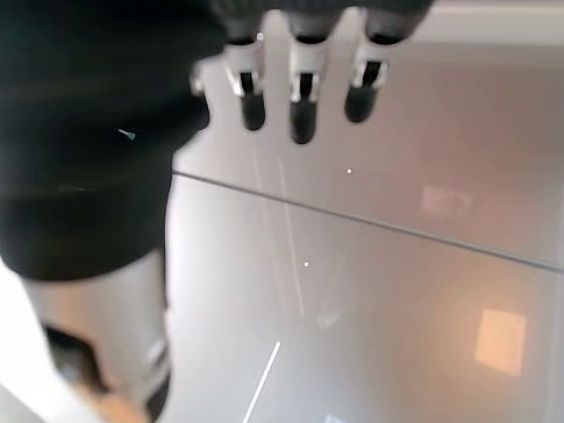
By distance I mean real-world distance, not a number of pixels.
distance from pixel (562, 322) to pixel (107, 259): 40 cm
dist pixel (84, 413) to pixel (536, 67): 70 cm
Euclidean distance pixel (44, 243) to pixel (186, 322): 34 cm
